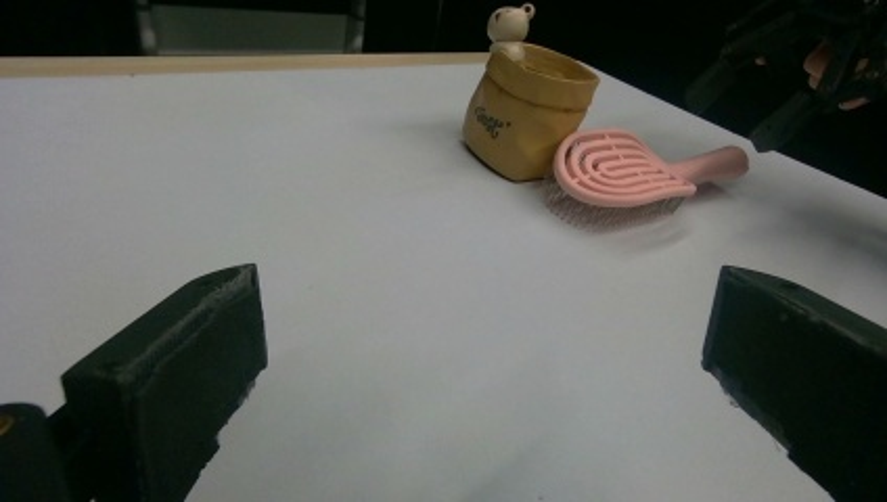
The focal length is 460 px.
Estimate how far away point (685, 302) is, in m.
0.264
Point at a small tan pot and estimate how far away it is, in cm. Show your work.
Pixel: (528, 111)
Edge pixels: (479, 82), (587, 108)
Size in pixels = sqrt((587 - 479)**2 + (108 - 82)**2) = 111 px
True size ~ 7.6 cm
Distance from the camera = focal length * true size / size in pixels = 460 * 7.6 / 111 = 31.5 cm
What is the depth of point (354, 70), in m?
0.436
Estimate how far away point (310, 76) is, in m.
0.400
